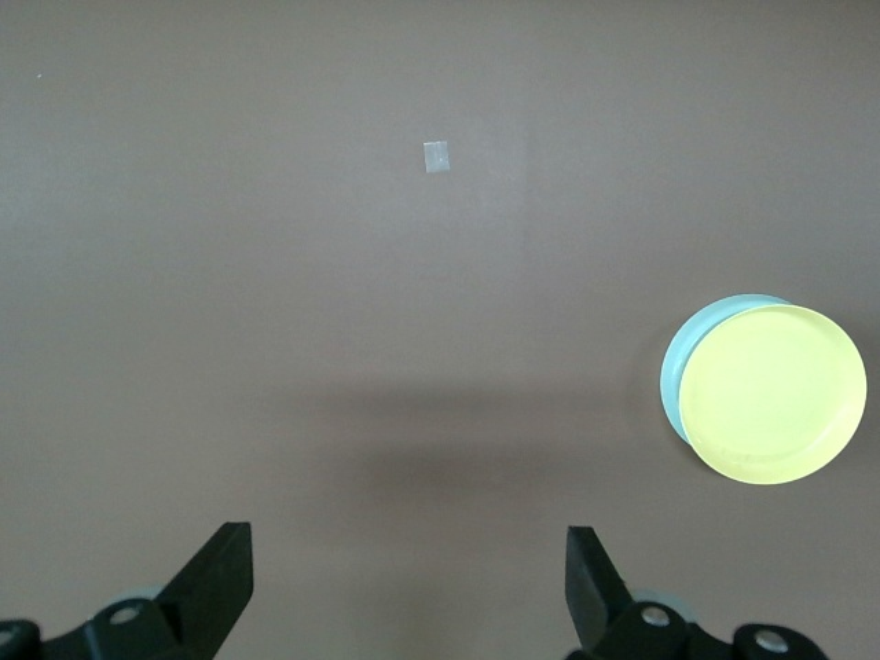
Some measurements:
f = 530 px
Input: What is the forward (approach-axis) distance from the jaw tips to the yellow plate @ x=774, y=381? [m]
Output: About 0.315 meters
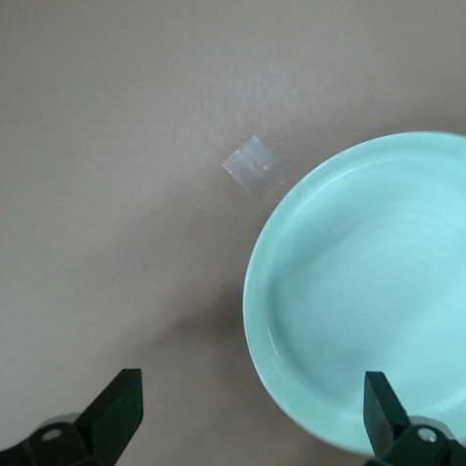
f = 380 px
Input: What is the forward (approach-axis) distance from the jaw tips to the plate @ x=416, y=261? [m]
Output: About 0.055 meters
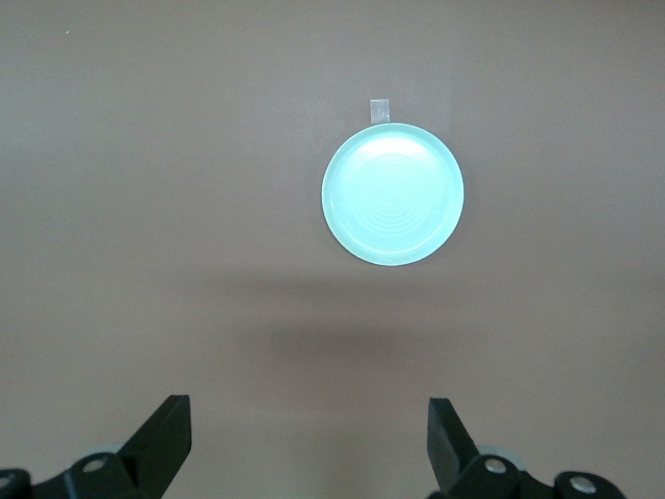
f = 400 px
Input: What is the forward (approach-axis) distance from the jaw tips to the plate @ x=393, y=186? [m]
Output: About 0.377 meters
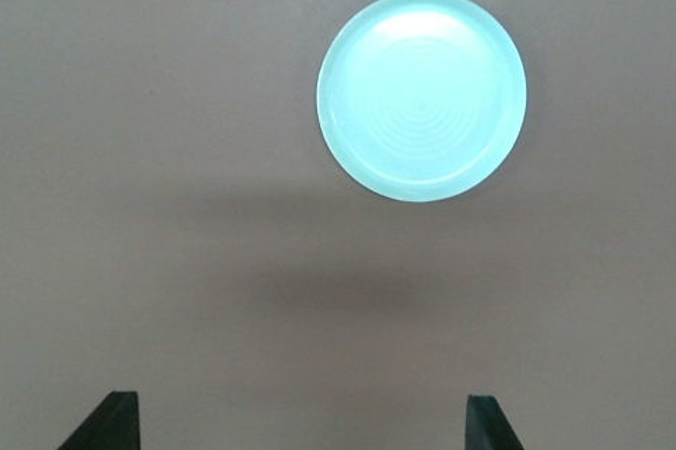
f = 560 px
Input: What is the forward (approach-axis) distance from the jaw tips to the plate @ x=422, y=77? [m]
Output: About 0.341 meters
